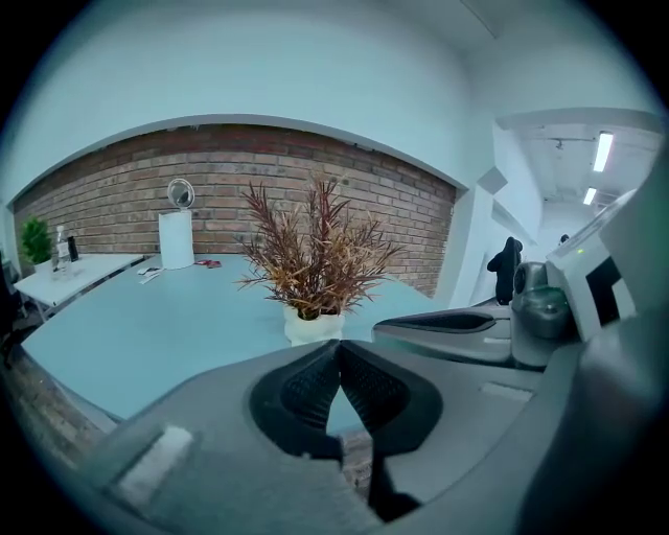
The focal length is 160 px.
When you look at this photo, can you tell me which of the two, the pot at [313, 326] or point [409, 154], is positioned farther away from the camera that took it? point [409, 154]
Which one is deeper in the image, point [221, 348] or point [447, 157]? point [447, 157]
